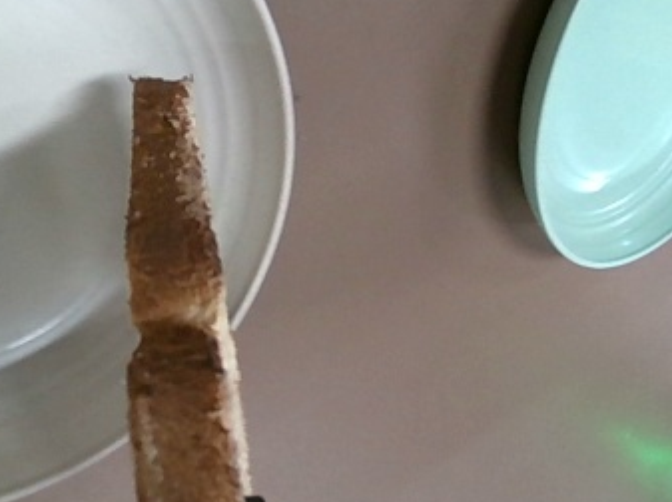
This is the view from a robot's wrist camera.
what is distance of the spot at pixel (142,148) to the camera
I need it in meters. Answer: 0.154 metres
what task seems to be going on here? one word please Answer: serving
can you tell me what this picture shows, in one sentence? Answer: a browned piece of toast is held up edge-on over a table, with a white plate behind it and part of a mint green dish off to the right.
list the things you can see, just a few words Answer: toast, white plate, mint green dish, table
Can you tell me which is farther away, the spot at pixel (276,341) or the spot at pixel (110,202)? Answer: the spot at pixel (276,341)
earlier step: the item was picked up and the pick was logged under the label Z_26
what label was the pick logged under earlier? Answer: Z_26
The spot at pixel (124,62) or the slice at (182,401), farther from camera? Answer: the spot at pixel (124,62)
Find out if the spot at pixel (617,303) is farther than 0.23 metres from the camera Answer: yep
